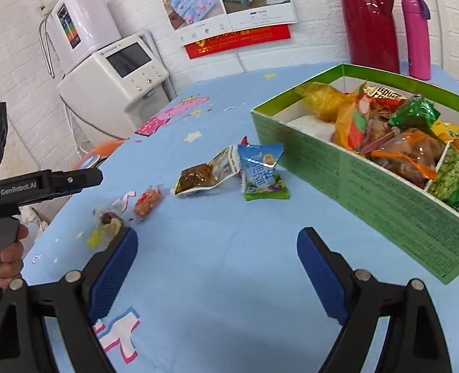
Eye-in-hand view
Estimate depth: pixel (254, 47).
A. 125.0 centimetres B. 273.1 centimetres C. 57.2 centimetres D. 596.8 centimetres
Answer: C
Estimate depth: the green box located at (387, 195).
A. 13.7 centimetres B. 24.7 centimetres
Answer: A
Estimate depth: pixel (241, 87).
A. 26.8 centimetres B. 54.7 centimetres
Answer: B
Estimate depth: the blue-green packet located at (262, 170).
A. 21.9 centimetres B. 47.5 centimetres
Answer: A
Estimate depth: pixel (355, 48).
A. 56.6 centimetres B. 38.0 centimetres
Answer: B
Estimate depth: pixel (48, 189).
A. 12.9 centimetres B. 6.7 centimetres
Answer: A
